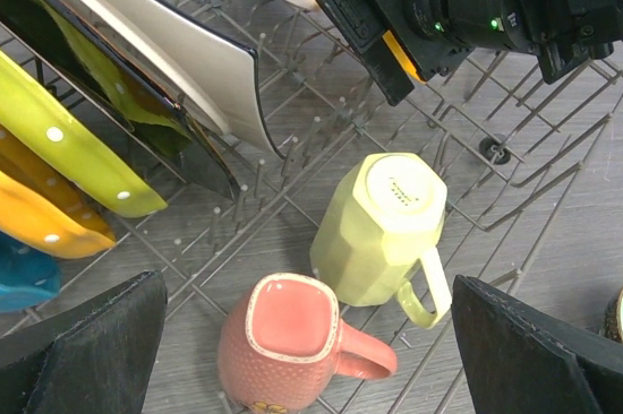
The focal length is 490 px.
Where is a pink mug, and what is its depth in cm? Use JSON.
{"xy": [283, 343], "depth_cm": 25.6}
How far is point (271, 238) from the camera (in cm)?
43.7
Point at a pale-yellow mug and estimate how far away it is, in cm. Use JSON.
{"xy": [380, 224], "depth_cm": 29.6}
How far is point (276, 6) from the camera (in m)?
0.530
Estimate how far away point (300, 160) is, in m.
0.478
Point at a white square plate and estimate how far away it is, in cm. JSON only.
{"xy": [164, 43], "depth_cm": 24.1}
